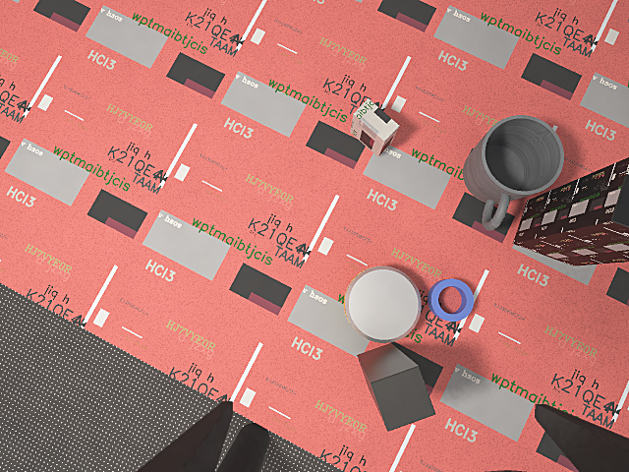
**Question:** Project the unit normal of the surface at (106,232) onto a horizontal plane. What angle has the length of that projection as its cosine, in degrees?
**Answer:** 90

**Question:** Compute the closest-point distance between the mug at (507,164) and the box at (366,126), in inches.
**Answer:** 3.4

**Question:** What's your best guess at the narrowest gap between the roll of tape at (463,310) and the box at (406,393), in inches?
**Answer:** 2.4

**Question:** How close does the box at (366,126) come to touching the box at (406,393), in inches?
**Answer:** 8.8

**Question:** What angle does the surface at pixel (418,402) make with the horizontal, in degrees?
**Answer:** 0

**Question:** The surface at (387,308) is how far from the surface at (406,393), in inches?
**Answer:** 5.4

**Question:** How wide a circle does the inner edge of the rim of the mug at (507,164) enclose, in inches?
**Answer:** 3.1

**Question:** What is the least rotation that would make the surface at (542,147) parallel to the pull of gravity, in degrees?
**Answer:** 3

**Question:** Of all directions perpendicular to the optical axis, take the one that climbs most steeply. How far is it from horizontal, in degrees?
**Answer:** 7

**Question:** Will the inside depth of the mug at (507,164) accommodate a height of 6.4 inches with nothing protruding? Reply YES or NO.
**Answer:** NO

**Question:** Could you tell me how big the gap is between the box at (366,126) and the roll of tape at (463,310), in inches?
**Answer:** 6.5

